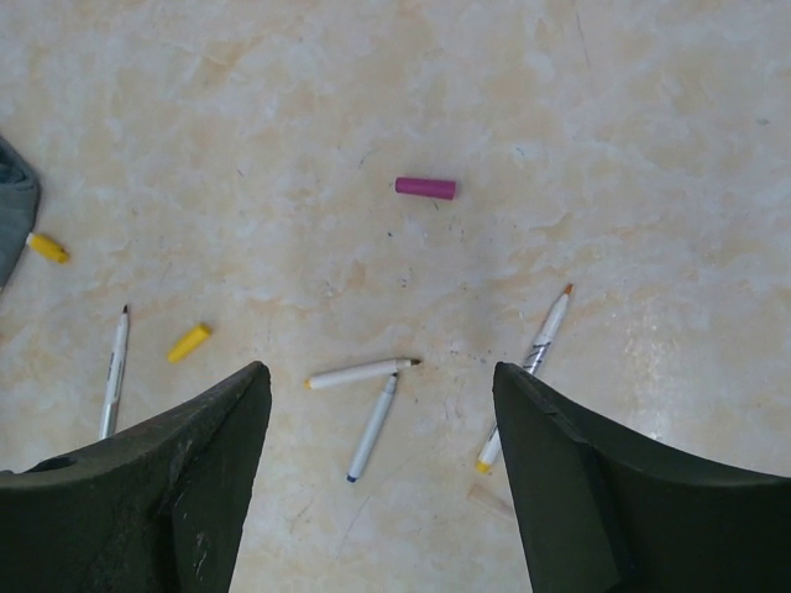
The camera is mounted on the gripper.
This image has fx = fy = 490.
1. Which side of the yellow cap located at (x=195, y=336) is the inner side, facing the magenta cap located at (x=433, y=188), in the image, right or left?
right
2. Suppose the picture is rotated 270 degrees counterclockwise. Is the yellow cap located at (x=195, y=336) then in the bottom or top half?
top
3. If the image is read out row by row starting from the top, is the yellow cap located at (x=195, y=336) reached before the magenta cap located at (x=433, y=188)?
no
